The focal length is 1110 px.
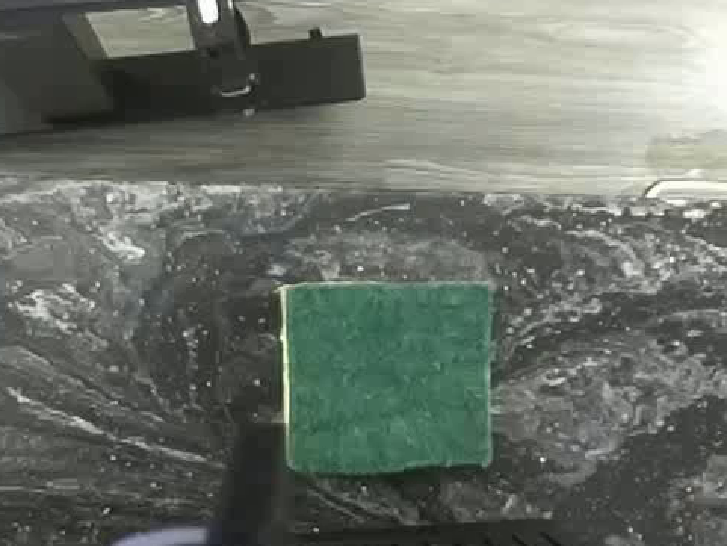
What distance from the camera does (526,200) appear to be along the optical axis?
451 mm

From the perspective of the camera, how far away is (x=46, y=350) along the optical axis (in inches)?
16.76

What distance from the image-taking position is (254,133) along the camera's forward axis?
51.82 inches

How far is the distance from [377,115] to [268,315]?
925 mm

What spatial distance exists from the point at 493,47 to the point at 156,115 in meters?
0.42

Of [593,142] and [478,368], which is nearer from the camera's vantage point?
[478,368]

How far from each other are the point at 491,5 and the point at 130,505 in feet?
3.43

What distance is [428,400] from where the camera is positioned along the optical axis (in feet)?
1.41

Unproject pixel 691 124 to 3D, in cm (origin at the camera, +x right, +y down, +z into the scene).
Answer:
(41.5, -18.7, 140.6)

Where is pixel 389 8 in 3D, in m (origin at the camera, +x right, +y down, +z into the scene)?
(0.031, -0.312, 1.332)

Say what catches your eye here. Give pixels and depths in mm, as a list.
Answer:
- bench [29,306]: 425 mm

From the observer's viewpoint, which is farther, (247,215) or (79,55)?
(79,55)

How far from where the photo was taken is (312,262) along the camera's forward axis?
43.9cm

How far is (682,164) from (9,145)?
2.646 ft

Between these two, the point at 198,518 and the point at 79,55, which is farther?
the point at 79,55

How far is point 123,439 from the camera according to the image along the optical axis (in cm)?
43.0

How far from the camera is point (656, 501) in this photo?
0.46 m

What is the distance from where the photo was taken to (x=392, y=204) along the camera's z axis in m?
0.44
